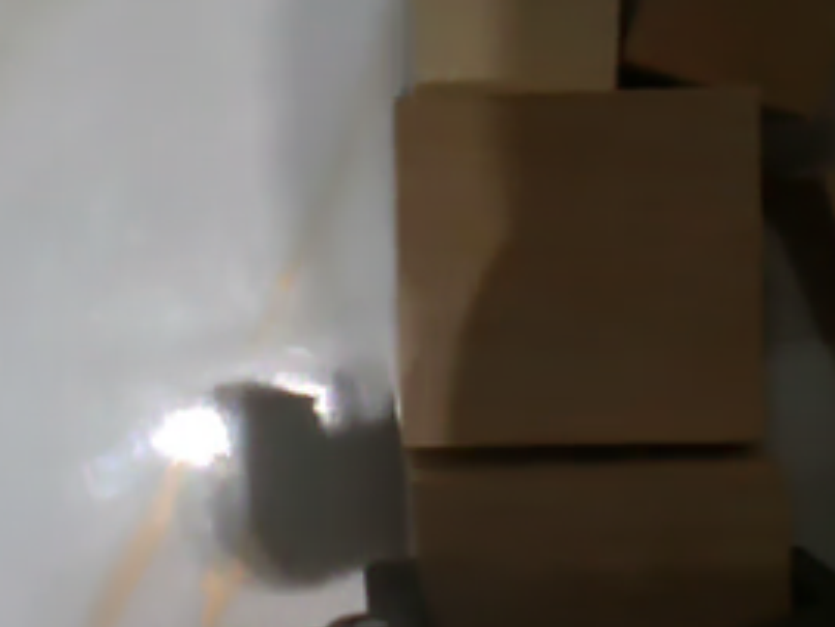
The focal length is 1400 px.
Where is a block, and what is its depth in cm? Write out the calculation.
Position in the image: (578, 197)
Opposite edges: (397, 270), (760, 265)
Size in the image = sqrt((760 - 397)**2 + (270 - 265)**2) = 363 px
Physical size ~ 4.9 cm
Distance = focal length * physical size / size in the image = 1400 * 4.9 / 363 = 18.9 cm
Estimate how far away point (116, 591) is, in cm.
24.2
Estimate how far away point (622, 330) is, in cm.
19.0
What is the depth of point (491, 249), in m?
0.190
